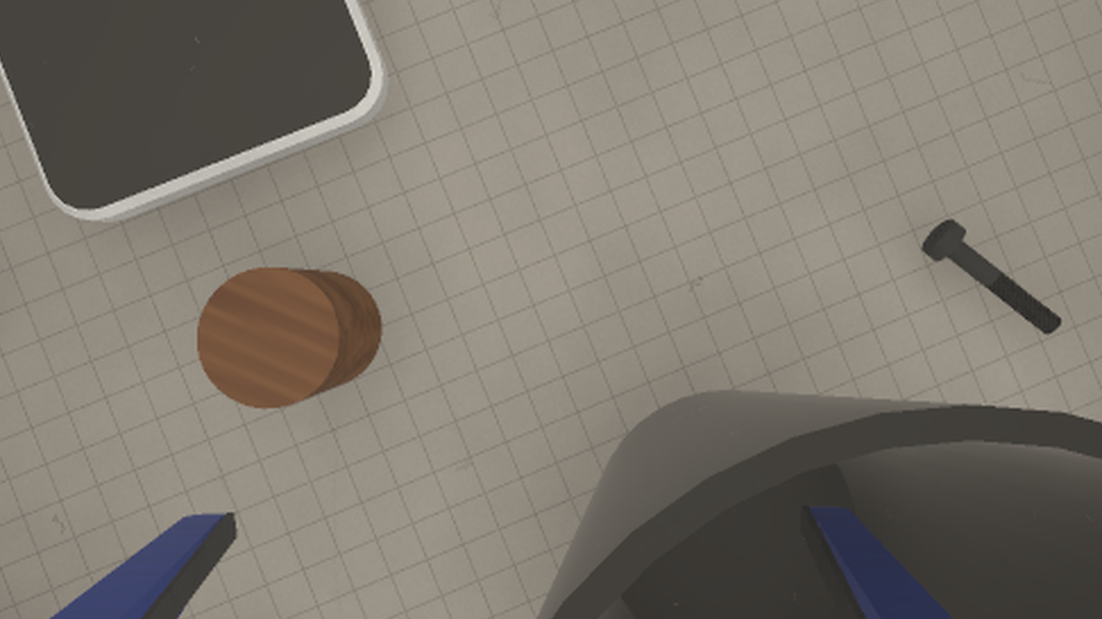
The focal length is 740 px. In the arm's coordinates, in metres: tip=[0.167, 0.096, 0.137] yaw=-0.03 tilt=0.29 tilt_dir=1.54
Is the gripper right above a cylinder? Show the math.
Cylinder: at (286, 334)
Spot straight below the gripper: (542, 442)
Gap right in the picture ~ -0.046 m
Gap up in the picture ~ 0.026 m
Picture right, in the arm's axes = (cos(yaw), sin(yaw)) = (cos(-0.03), sin(-0.03)) = (1.000, -0.030)
Picture up, in the arm's axes = (-sin(yaw), cos(yaw)) = (0.030, 1.000)
Move = gap right * picture right + gap up * picture up = -0.046 * (1.000, -0.030) + 0.026 * (0.030, 1.000) = (-0.045, 0.027) m
New position = tip + move = (0.167, 0.096) + (-0.045, 0.027) = (0.122, 0.123) m
Distance to move = sqrt((-0.045)**2 + 0.027**2) = 0.052 m
Lined up (within 0.02 m)? 0.052 >= 0.02, so no
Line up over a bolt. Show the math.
Bolt: at (987, 275)
Spot straight below the gripper: (542, 442)
Gap right in the picture ~ 0.099 m
Gap up in the picture ~ 0.038 m
Picture right, in the arm's axes = (cos(yaw), sin(yaw)) = (cos(-0.03), sin(-0.03)) = (1.000, -0.030)
Picture up, in the arm's axes = (-sin(yaw), cos(yaw)) = (0.030, 1.000)
Move = gap right * picture right + gap up * picture up = 0.099 * (1.000, -0.030) + 0.038 * (0.030, 1.000) = (0.100, 0.035) m
New position = tip + move = (0.167, 0.096) + (0.100, 0.035) = (0.267, 0.131) m
Distance to move = sqrt(0.100**2 + 0.035**2) = 0.106 m
Lined up before moving (within 0.02 m)? 0.106 >= 0.02, so no
